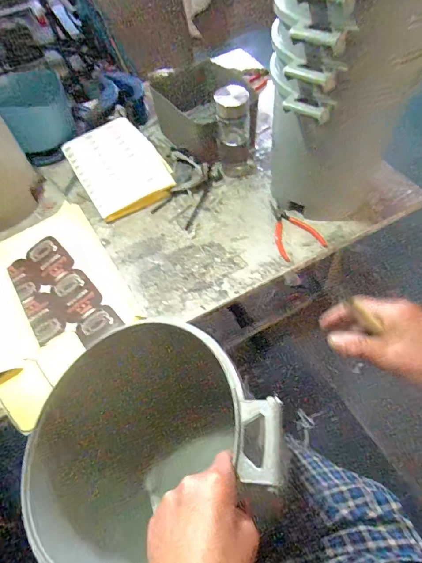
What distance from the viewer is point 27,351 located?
24.09 inches

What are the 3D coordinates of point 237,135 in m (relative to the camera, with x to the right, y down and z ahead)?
(0.059, -0.329, 0.797)

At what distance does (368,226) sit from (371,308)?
1.507 feet

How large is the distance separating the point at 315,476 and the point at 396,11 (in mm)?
657

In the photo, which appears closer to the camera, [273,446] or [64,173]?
[273,446]

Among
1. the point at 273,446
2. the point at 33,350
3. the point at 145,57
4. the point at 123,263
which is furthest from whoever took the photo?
the point at 145,57

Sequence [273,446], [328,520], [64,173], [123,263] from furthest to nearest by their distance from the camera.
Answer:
[64,173] > [123,263] > [328,520] > [273,446]

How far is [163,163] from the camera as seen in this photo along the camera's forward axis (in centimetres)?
84.0

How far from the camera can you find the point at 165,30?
180.0cm

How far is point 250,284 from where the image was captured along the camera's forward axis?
0.668 metres

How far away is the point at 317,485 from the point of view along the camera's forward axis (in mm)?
472

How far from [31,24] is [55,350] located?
6.630 feet

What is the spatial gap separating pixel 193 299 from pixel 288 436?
0.283 metres

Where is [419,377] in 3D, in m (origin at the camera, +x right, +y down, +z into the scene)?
(0.169, 0.078, 0.285)

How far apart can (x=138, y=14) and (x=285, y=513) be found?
2091 mm

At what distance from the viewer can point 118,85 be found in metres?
0.985

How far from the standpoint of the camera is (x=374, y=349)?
0.303m

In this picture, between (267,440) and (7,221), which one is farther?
(7,221)

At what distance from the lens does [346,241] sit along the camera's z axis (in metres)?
0.705

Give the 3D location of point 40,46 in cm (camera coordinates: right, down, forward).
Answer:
(-91.7, -126.7, 189.9)

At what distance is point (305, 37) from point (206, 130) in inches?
15.48

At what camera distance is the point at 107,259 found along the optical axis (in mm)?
714
